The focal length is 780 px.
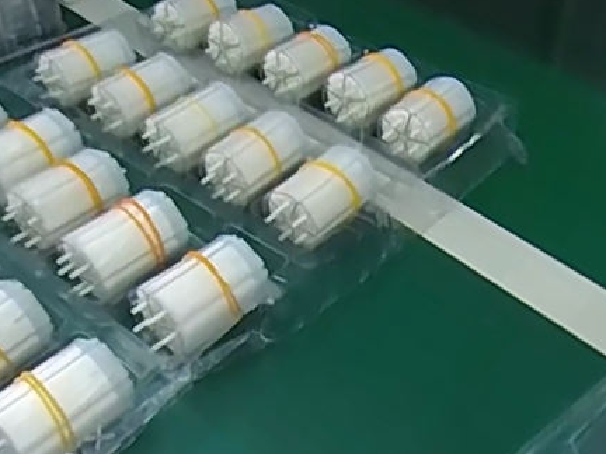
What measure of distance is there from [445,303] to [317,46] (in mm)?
203

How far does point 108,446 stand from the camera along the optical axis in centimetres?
31.7

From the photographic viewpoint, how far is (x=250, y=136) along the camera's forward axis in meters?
0.442

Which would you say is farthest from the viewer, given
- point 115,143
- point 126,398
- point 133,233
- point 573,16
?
point 573,16

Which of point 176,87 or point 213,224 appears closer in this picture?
point 213,224

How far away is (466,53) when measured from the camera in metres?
1.449

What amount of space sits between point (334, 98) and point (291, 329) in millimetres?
183

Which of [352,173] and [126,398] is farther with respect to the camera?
[352,173]

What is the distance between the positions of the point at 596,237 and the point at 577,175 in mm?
122

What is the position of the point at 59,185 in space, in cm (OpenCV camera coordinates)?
(-12.5, -2.1, 40.6)

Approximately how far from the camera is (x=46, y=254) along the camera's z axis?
401 millimetres

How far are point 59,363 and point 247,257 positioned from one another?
0.100m

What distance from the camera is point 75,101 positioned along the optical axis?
0.504 m

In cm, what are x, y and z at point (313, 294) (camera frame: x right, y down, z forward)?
(0.5, 3.4, 39.0)

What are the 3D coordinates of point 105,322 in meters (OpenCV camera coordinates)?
(-0.098, 0.048, 0.390)

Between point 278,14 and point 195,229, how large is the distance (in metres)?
0.225

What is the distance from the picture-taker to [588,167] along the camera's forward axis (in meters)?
1.439

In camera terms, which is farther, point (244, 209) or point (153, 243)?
point (244, 209)

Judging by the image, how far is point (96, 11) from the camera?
63.6 centimetres

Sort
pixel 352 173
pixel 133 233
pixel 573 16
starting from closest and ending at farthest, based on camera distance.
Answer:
pixel 133 233, pixel 352 173, pixel 573 16

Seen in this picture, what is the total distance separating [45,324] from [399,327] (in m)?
0.183

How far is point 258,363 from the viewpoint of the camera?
0.377m

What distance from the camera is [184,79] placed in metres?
0.498
